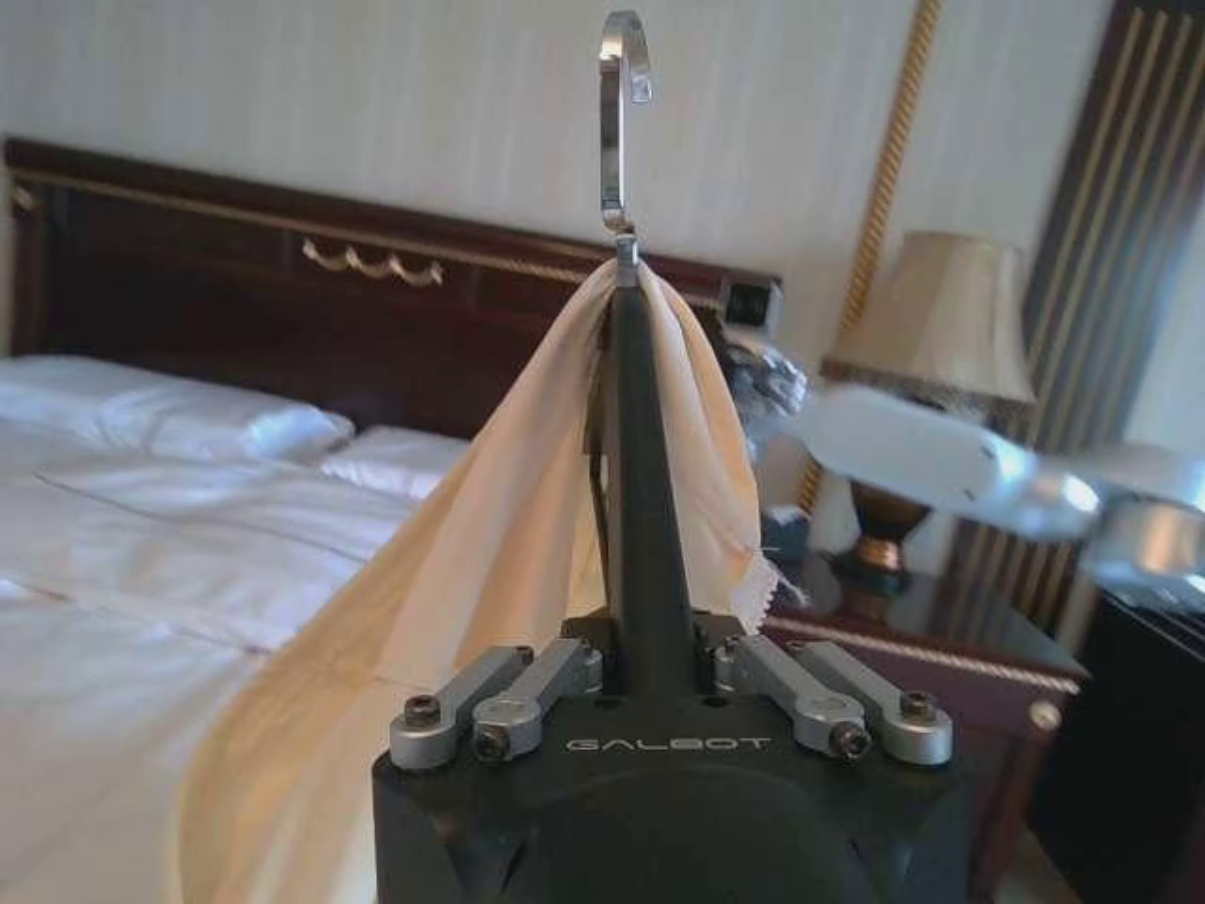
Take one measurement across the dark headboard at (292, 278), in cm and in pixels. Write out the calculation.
Actual size ≈ 50.1 cm
Edges: (272, 391), (309, 192)
Size in pixels = √((309 - 272)² + (391 - 192)²) = 202 px
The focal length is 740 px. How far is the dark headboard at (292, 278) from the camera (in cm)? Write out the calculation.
Depth = focal length · actual size / size in pixels = 740 · 50.1 / 202 = 183.5 cm
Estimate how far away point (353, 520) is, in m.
1.089
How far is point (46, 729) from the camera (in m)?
0.636
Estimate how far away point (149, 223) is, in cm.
184.4
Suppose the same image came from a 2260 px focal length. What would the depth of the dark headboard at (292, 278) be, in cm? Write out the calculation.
Depth = focal length · actual size / size in pixels = 2260 · 50.1 / 202 = 560.5 cm
